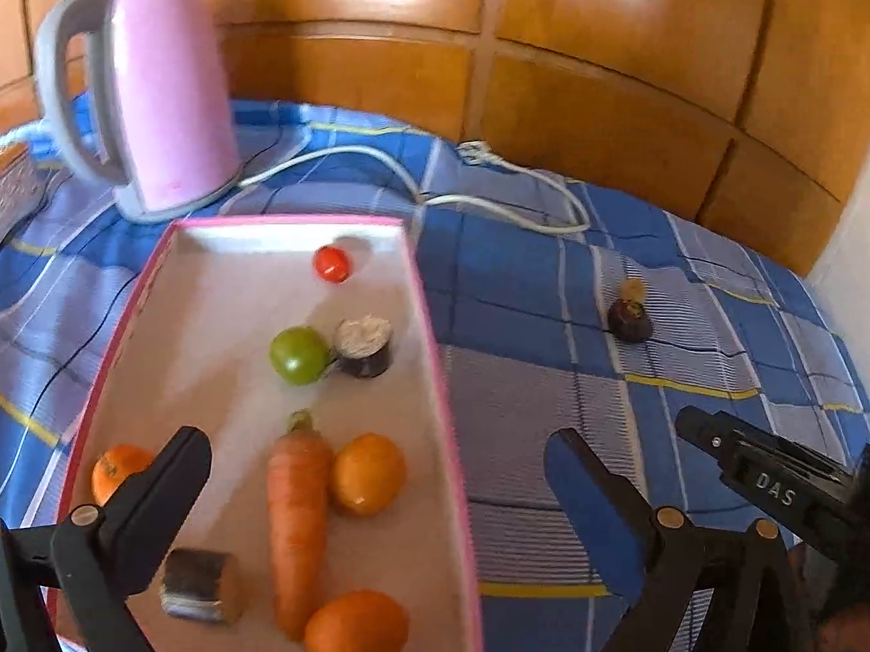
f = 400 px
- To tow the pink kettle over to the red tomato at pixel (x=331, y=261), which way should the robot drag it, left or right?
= right
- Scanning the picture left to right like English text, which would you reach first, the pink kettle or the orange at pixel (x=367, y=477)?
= the pink kettle
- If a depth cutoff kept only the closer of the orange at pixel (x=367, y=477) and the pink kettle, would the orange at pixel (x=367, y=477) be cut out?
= no
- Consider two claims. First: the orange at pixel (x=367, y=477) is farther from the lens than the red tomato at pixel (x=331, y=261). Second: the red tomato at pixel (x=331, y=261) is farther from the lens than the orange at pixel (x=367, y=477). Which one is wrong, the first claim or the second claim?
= the first claim
